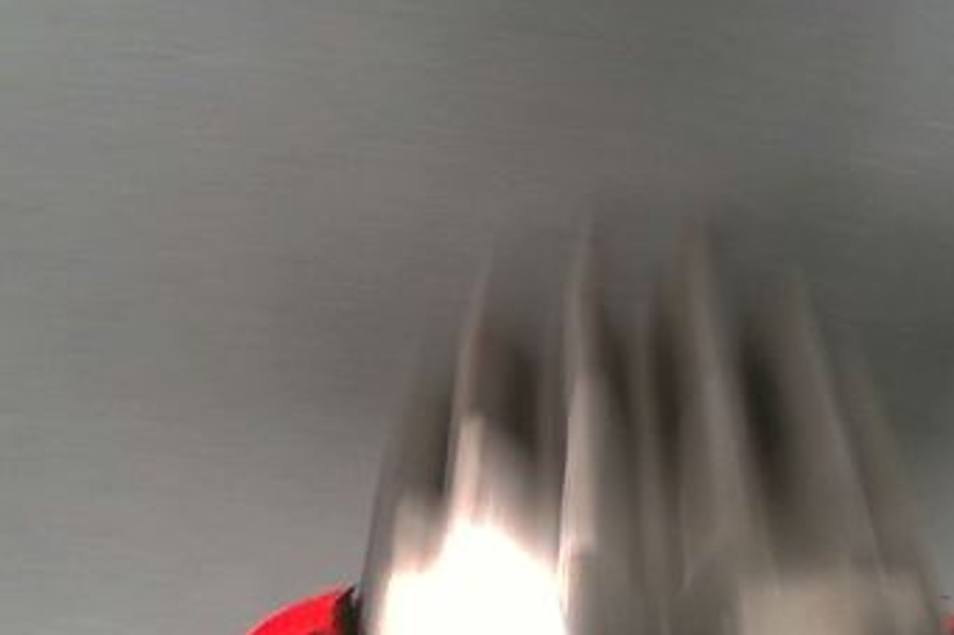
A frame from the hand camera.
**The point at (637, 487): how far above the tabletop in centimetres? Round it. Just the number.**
5

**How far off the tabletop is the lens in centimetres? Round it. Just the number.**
12

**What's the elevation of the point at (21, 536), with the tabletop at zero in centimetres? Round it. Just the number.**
0

